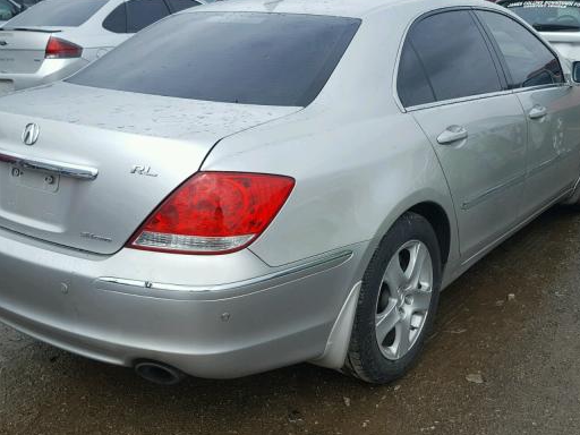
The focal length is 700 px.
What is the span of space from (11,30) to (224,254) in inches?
253

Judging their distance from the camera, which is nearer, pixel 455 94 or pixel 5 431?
pixel 5 431

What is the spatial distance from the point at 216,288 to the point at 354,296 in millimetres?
616

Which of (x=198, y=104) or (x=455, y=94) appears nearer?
(x=198, y=104)

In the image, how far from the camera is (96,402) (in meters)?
2.82

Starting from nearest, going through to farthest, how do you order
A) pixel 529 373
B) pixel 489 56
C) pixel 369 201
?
1. pixel 369 201
2. pixel 529 373
3. pixel 489 56

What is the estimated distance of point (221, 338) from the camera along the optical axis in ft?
7.18

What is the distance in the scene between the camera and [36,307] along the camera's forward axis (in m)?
2.40

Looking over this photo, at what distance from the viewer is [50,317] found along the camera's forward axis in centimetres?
237

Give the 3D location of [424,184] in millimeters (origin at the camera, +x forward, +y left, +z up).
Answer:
(2808, -536, 134)

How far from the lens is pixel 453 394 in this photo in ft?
9.47

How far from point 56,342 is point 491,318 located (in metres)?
2.16

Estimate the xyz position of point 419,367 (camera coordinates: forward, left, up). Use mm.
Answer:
(3101, -569, -659)

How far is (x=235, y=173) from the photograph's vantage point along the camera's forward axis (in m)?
2.18

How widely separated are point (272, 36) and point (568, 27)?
516cm

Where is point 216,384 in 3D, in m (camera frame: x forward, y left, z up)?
(2.96, 0.31, -0.71)

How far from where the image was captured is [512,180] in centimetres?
361

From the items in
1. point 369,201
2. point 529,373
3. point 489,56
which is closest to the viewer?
point 369,201

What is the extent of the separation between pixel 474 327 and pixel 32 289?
212cm

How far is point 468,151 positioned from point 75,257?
179 centimetres

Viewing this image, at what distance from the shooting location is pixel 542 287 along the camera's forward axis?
3945 millimetres

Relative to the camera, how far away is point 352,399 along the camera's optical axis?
2862mm

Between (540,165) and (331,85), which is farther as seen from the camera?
(540,165)
